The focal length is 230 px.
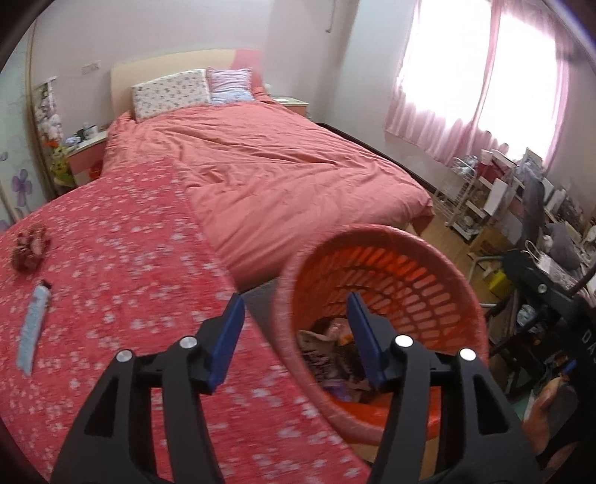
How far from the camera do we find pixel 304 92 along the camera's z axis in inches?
92.64

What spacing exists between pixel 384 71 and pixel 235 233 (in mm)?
2513

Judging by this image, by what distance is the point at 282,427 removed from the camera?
122 mm

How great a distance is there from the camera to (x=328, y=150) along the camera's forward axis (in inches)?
43.46

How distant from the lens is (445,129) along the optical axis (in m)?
1.573

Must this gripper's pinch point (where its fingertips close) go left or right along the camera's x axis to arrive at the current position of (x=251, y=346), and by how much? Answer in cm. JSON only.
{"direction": "left", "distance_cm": 3.5}

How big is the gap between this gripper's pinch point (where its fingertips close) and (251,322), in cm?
7.0

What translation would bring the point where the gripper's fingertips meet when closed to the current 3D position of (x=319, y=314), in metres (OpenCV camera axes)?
(0.040, 0.090, 0.260)

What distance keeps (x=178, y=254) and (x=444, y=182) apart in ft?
7.721

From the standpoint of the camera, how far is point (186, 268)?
0.205 m

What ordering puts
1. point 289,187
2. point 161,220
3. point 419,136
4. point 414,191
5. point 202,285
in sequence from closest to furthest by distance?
point 202,285 < point 161,220 < point 289,187 < point 414,191 < point 419,136

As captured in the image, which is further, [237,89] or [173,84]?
[237,89]

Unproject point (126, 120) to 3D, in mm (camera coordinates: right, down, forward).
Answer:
(-1294, -937, 1183)

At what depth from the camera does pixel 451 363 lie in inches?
2.39

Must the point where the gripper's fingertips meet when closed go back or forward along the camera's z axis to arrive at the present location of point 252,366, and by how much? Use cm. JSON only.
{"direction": "forward", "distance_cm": 2.2}

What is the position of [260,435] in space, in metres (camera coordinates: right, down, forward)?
(-0.025, 0.132, 0.115)

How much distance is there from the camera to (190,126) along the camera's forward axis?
119.4cm

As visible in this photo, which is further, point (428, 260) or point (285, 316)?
point (428, 260)

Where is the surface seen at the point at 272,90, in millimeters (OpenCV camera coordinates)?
(-270, -1684, 2112)

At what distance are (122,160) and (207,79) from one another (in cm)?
120.8

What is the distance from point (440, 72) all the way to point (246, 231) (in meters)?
2.259

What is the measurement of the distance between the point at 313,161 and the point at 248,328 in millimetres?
942

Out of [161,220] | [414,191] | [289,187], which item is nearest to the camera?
[161,220]

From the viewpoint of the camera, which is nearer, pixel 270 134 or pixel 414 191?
pixel 414 191

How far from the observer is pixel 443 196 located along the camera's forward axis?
6.296ft

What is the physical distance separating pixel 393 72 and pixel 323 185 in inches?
82.97

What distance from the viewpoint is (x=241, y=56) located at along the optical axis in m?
1.591
